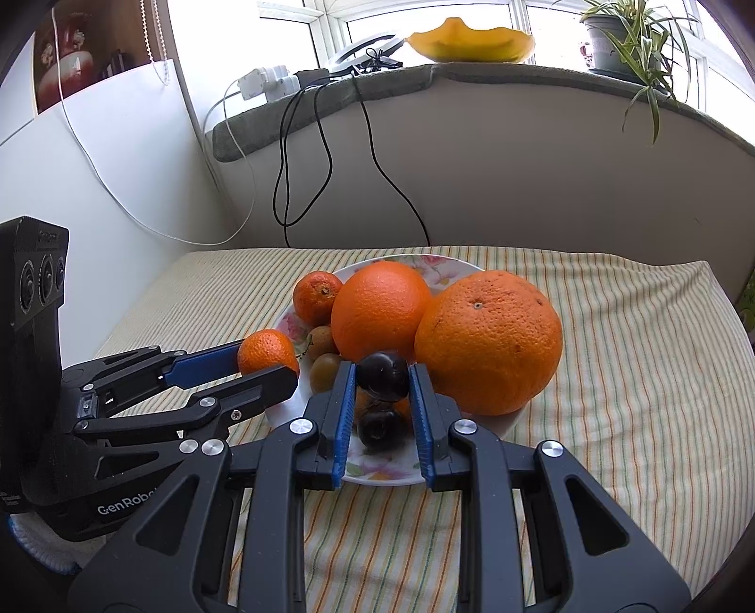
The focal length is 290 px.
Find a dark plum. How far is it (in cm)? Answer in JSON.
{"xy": [382, 375], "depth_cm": 11.4}
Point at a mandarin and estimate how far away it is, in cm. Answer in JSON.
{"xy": [267, 354], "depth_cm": 13.6}
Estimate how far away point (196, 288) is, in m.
0.345
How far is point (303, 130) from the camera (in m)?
0.383
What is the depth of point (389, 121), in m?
0.346
